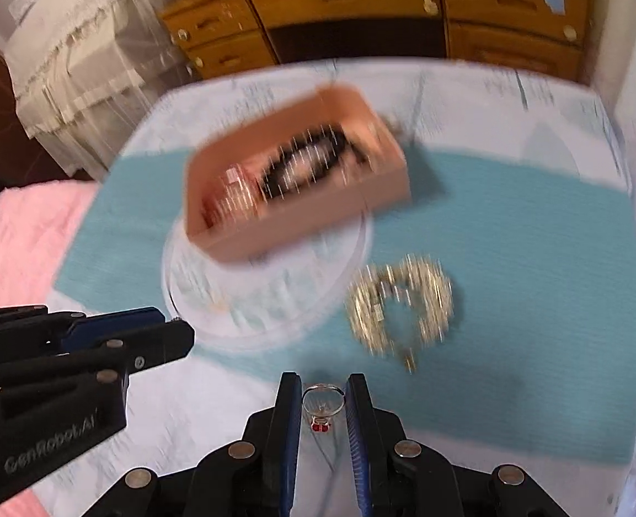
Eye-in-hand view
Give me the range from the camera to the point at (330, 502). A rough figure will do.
18 centimetres
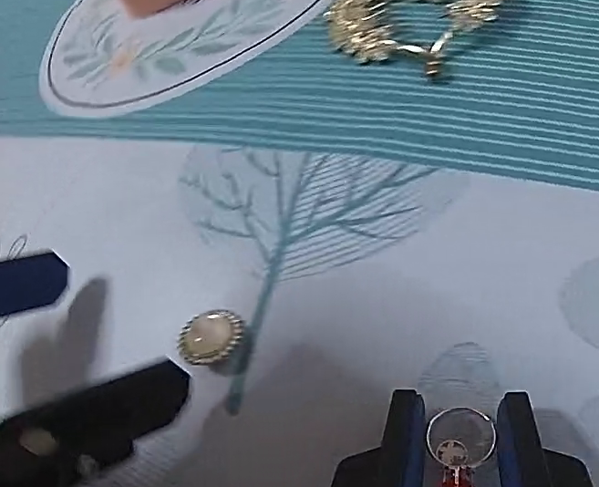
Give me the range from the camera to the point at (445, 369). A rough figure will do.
13 centimetres
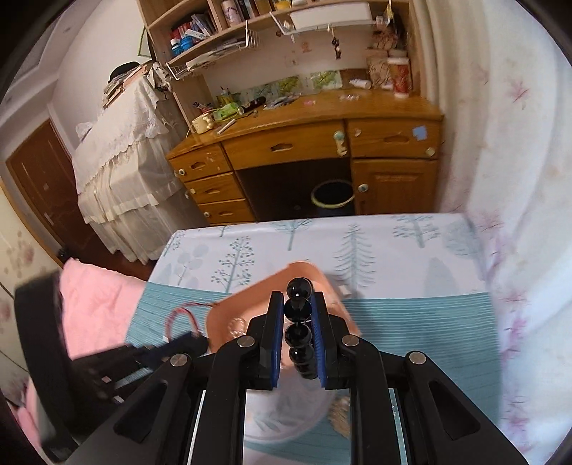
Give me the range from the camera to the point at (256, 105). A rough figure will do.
94 centimetres
